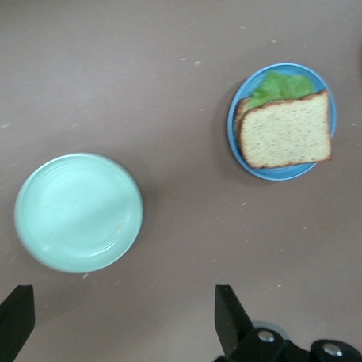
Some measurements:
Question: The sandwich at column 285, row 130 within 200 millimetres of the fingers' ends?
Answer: no

